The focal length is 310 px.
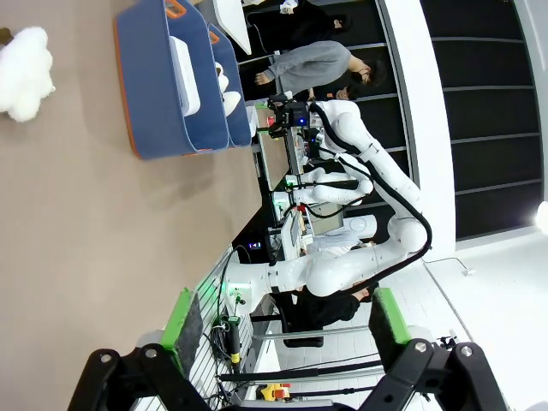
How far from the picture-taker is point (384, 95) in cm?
391.8

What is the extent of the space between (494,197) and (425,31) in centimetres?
255.8

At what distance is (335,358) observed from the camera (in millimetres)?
2680

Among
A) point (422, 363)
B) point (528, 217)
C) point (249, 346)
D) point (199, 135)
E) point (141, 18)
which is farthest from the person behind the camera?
point (528, 217)

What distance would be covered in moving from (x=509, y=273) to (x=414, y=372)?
169.64 inches

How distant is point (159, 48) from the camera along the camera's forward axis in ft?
1.213

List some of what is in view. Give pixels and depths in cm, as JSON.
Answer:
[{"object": "basket", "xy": [151, 93], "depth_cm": 39.0}, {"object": "clock", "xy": [184, 65], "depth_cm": 43.7}]

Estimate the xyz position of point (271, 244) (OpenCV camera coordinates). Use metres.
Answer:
(-0.017, 0.323, 2.909)

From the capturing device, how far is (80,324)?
269mm

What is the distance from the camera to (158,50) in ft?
1.217

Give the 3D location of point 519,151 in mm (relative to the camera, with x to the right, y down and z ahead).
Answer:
(3578, -847, 3459)

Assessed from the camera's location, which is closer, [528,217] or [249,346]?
[249,346]

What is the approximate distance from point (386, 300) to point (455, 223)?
4.622 meters

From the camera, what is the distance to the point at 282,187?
100.66 inches

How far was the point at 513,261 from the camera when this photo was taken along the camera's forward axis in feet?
10.829

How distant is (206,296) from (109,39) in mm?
740

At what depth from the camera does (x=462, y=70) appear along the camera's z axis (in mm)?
3395

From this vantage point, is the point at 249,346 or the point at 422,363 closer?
the point at 422,363
